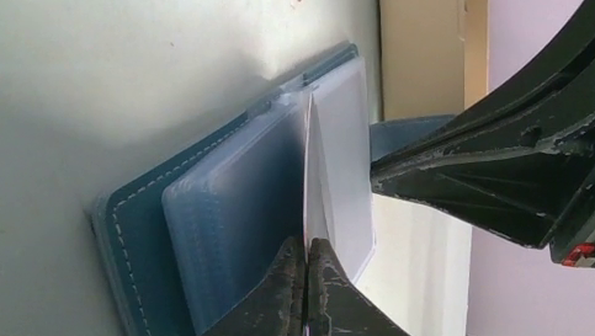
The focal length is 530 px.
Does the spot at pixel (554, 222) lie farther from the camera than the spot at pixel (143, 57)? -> Yes
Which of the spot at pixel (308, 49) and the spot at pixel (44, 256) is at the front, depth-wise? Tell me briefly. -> The spot at pixel (44, 256).
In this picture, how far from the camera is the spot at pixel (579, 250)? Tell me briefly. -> Its depth is about 20.6 cm.
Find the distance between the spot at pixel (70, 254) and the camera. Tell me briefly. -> Maybe 10.2 cm.
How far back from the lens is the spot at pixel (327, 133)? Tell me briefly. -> I'd estimate 18.6 cm.
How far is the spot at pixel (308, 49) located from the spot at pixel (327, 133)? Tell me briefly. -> It comes to 3.4 cm.
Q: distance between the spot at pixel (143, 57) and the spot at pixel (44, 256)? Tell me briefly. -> They're about 4.7 cm apart.
